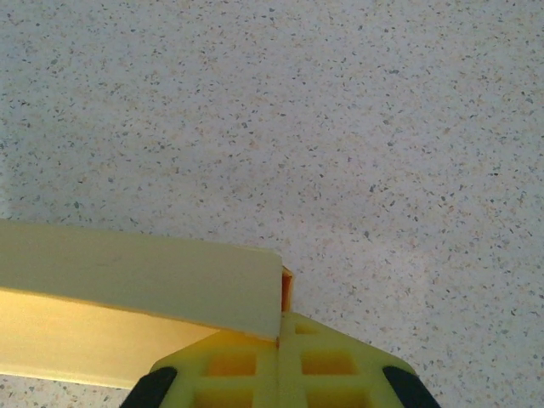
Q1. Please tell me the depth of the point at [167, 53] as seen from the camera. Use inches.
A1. 9.9 in.

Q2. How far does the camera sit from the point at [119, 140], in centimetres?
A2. 23.1 cm.

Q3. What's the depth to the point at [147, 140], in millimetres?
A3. 231 mm.

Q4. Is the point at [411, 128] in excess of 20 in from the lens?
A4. No.

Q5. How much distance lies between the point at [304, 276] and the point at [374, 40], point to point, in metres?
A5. 0.190 m.

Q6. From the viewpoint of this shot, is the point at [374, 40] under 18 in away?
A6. Yes.

